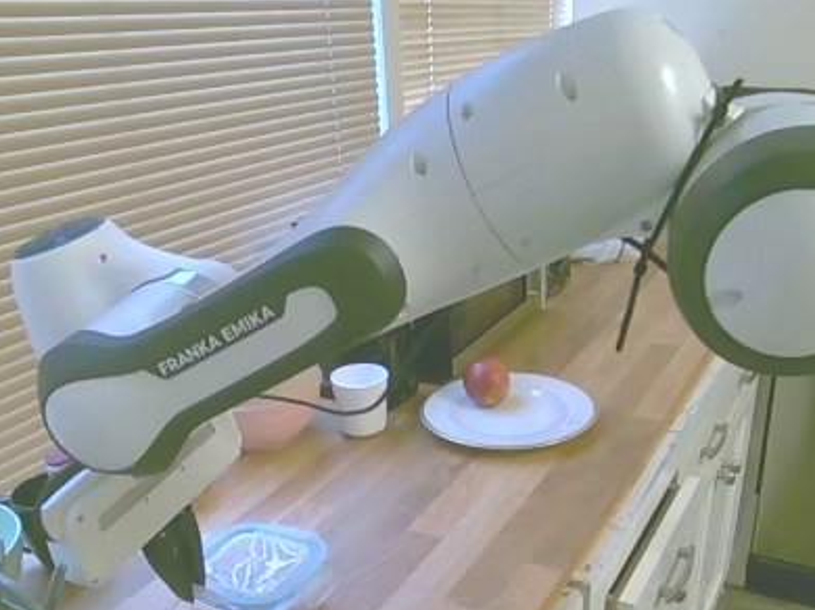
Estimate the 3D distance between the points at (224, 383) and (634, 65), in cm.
26.6
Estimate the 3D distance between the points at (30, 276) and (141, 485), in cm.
19.1
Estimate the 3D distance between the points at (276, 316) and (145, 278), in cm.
16.9
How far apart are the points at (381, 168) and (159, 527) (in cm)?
40.2
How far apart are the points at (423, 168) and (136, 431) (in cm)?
22.6
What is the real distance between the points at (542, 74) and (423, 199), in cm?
8.2
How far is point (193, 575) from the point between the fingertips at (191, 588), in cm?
1.9
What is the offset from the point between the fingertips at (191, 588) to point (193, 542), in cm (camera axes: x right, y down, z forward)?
0.8, -4.6, -2.5
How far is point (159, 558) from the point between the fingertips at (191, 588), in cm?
5.7
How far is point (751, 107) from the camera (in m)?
0.405
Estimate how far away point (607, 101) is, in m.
0.384
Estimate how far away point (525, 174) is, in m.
0.406
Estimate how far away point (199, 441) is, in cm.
72.7
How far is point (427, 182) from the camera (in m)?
0.423
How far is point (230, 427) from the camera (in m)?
0.753
